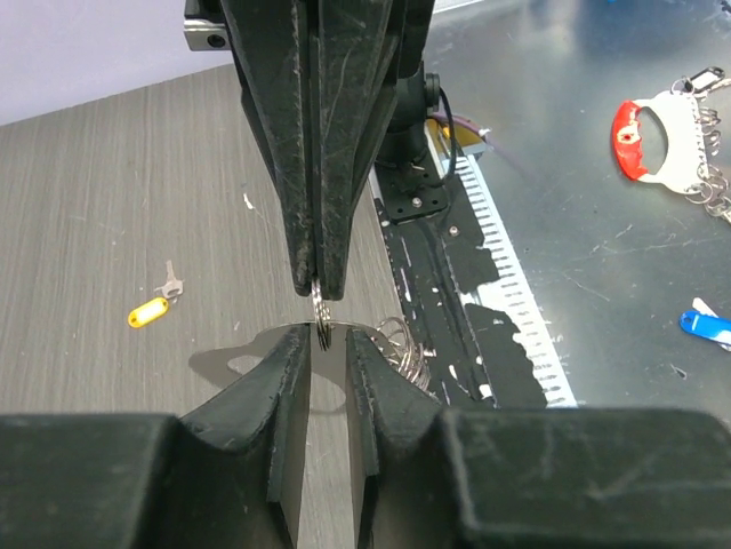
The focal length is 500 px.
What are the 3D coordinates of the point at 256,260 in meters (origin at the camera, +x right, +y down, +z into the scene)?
(-0.127, -0.017, 0.566)

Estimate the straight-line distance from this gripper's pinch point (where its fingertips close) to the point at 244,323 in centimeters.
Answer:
39.8

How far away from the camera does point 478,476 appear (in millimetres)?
32

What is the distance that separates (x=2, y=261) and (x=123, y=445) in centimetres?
74.4

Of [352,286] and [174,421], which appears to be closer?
[174,421]

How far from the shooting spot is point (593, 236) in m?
0.525

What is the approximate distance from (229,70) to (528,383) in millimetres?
619

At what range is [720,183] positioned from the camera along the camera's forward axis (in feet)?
1.751

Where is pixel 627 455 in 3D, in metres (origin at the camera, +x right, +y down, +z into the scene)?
(0.017, 0.012, 0.034)

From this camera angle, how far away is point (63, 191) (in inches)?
26.14

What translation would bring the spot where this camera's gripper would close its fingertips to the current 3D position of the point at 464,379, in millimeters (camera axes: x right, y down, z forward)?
(104, 79, 321)

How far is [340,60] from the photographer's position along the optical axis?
0.112 m

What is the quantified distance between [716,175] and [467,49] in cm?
34.5

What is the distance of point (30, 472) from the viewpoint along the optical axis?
0.031 m

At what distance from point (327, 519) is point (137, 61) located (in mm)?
708

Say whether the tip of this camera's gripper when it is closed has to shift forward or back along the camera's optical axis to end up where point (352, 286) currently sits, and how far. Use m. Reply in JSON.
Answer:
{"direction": "forward", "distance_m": 0.385}

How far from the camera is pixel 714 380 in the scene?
44.2 centimetres

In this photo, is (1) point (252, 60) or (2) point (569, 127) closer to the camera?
(1) point (252, 60)

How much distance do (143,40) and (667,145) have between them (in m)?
0.718

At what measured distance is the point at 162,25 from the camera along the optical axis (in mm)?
707

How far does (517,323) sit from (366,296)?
154mm

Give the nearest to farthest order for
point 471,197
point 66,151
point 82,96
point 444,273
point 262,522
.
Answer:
1. point 262,522
2. point 444,273
3. point 471,197
4. point 66,151
5. point 82,96

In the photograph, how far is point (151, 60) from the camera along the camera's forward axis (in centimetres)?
74.5

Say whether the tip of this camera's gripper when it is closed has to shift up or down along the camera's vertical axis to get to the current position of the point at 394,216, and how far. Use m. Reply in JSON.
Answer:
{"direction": "up", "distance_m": 0.084}

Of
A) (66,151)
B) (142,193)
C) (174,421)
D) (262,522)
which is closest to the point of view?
(174,421)

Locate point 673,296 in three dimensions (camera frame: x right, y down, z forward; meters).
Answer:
(0.290, 0.021, 0.483)

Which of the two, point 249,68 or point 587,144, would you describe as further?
point 587,144
